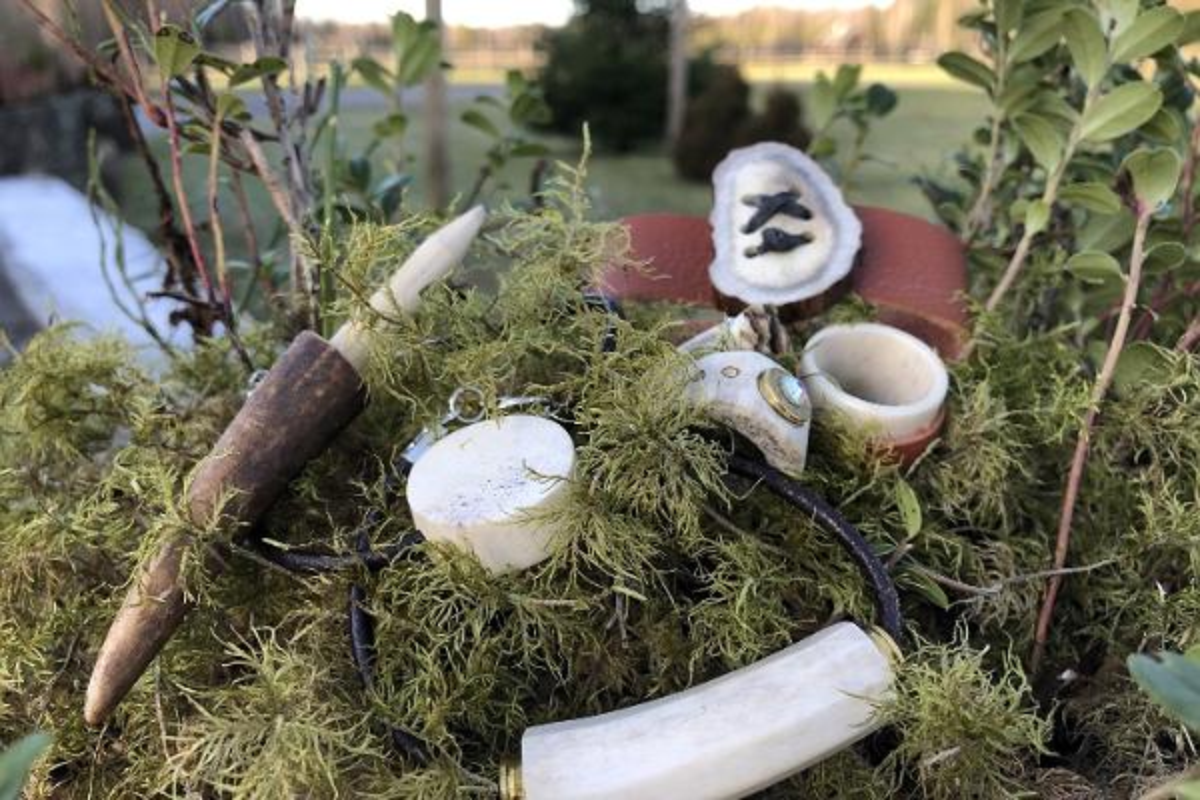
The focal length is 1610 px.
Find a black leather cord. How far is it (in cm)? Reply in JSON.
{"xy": [837, 531], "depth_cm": 31.7}
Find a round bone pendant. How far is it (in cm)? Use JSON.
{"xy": [495, 489], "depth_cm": 30.7}
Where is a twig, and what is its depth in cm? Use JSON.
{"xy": [1087, 437], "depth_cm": 34.7}
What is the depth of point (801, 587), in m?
0.333
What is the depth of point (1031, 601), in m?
0.343
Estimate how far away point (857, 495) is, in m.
0.331
